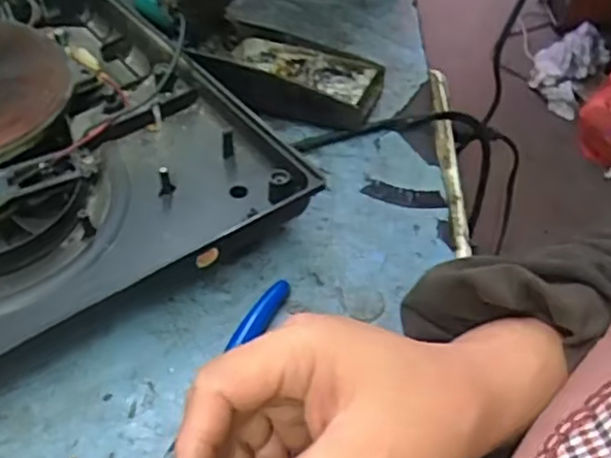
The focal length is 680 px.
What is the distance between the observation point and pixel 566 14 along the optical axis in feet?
7.776

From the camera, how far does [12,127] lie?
444 millimetres

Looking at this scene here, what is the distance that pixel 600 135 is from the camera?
1.688 meters

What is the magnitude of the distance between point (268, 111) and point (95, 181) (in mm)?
150

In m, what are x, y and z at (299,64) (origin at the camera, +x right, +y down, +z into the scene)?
(-0.006, -0.135, 0.563)

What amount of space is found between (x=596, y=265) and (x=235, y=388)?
18.9 cm

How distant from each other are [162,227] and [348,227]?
0.123 metres

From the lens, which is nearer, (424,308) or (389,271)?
(424,308)

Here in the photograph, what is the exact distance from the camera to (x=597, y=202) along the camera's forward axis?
1575 millimetres

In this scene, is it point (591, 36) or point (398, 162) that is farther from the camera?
point (591, 36)

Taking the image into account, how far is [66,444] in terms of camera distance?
1.114ft

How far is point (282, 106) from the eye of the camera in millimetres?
512

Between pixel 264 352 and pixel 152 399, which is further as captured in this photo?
pixel 152 399

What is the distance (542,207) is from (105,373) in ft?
4.464

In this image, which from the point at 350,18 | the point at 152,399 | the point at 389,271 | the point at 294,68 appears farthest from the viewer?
the point at 350,18

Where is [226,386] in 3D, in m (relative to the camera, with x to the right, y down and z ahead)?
(-0.031, 0.062, 0.263)

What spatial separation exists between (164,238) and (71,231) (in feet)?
0.188

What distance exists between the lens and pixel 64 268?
1.283 ft

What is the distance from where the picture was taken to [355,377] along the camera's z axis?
270mm

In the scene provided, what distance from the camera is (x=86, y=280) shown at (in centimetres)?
38.5

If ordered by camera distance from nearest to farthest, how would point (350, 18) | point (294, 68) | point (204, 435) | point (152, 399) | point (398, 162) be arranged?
point (204, 435) → point (152, 399) → point (398, 162) → point (294, 68) → point (350, 18)

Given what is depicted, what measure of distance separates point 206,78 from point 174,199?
0.103 meters

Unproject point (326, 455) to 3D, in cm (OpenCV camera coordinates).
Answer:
(0.8, 8.8, 26.1)
